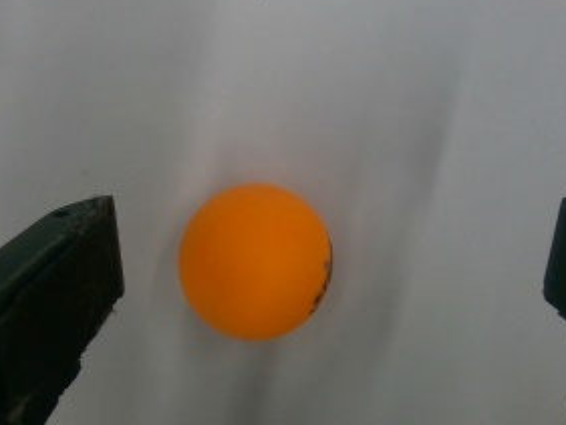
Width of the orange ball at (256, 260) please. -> I'd estimate 3.8 centimetres.
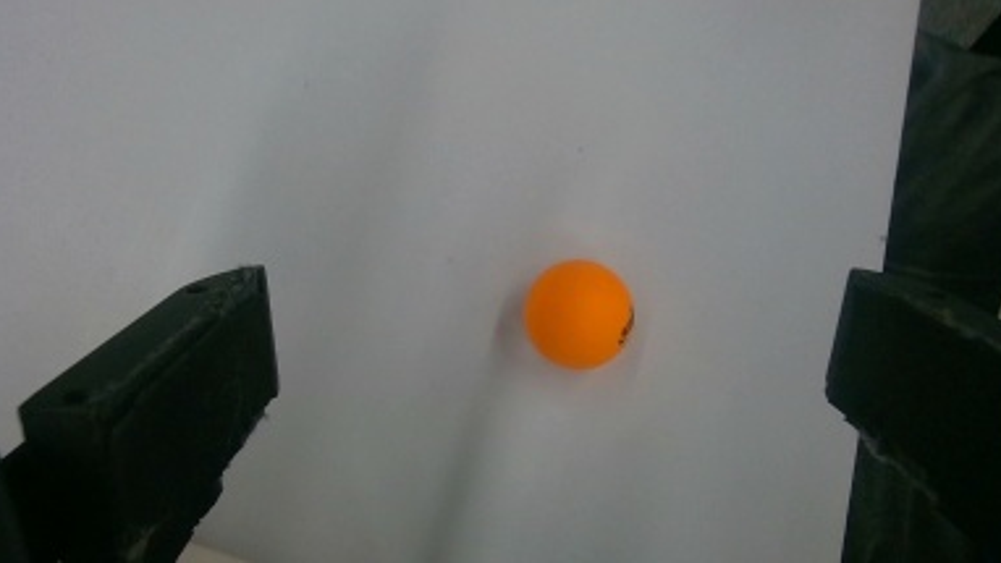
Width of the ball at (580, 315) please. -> I'd estimate 3.9 centimetres.
